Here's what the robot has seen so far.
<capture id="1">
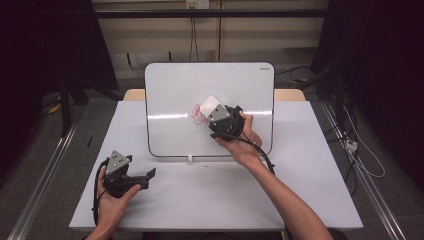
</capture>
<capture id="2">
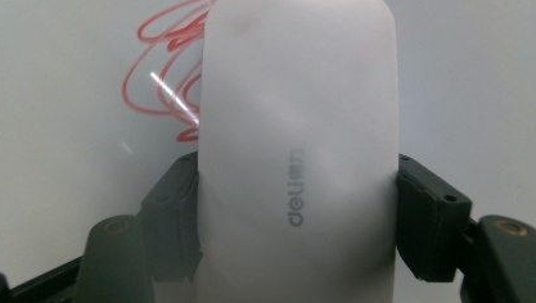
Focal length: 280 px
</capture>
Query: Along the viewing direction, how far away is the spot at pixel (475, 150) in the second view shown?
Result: roughly 125 mm
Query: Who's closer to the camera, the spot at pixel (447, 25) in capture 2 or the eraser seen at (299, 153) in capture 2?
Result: the eraser seen at (299, 153) in capture 2
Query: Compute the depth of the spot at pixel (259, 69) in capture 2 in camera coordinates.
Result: roughly 86 mm
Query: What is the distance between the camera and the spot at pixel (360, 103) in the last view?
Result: roughly 85 mm
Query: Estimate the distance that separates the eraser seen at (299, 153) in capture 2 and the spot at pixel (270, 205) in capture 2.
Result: roughly 18 mm
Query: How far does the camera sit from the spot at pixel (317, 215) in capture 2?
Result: roughly 82 mm
